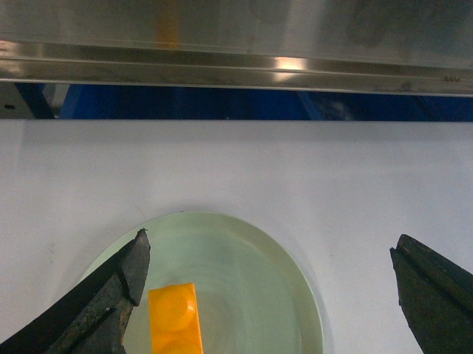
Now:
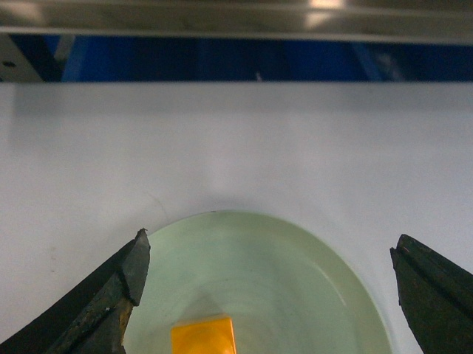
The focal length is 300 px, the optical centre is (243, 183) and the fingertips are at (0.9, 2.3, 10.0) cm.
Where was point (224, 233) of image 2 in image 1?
[191, 230]
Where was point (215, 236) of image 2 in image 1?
[183, 232]
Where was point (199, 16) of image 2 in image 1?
[175, 73]
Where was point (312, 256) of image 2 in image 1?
[261, 247]
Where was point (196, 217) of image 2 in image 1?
[169, 216]
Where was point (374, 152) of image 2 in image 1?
[310, 170]
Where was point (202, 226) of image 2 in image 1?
[173, 225]
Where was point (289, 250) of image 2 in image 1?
[242, 243]
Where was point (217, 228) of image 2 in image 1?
[185, 226]
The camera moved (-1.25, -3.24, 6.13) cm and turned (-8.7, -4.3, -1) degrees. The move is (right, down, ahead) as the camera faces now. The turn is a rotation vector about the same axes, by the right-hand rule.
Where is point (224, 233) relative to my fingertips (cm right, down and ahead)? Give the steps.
Same point in image 1: (191, 230)
Lens distortion: small
Corrected for the turn = (191, 230) rotated by (8.7, 4.3, 1) degrees = (214, 183)
Parallax in y = 183 − 233 = -50 px
Pixels from centre = 183 − 183 = 0 px
Depth = (focal length × move down − pixels from centre × move ahead) / parallax = (300 × (-3.24) − 0 × 6.13) / (-50) = (-972 − 0) / (-50) = -972 / (-50) = 19.4 cm
Right of the camera = (x − centre x) × depth / focal length = (224 − 243) × 19.4 / 300 = -1.2 cm
Down from the camera = (y − centre y) × depth / focal length = (233 − 183) × 19.4 / 300 = 3.2 cm
Offset = (right, down, depth) − fingertips = (-1.2, 3.2, 19.4) − (0.9, 2.3, 10.0) = (-2.1, 0.9, 9.4) cm
If I closed now, would that point be between the fingertips? no
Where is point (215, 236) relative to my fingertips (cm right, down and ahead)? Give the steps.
Same point in image 1: (183, 232)
Lens distortion: small
Corrected for the turn = (183, 232) rotated by (8.7, 4.3, 1) degrees = (206, 185)
Parallax in y = 185 − 236 = -51 px
Pixels from centre = 185 − 183 = 2 px
Depth = (focal length × move down − pixels from centre × move ahead) / parallax = (300 × (-3.24) − 2 × 6.13) / (-51) = (-972 − 12.26) / (-51) = -984.26 / (-51) = 19.3 cm
Right of the camera = (x − centre x) × depth / focal length = (215 − 243) × 19.3 / 300 = -1.8 cm
Down from the camera = (y − centre y) × depth / focal length = (236 − 183) × 19.3 / 300 = 3.4 cm
Offset = (right, down, depth) − fingertips = (-1.8, 3.4, 19.3) − (0.9, 2.3, 10.0) = (-2.7, 1.1, 9.3) cm
If I closed now, would that point be between the fingertips? no
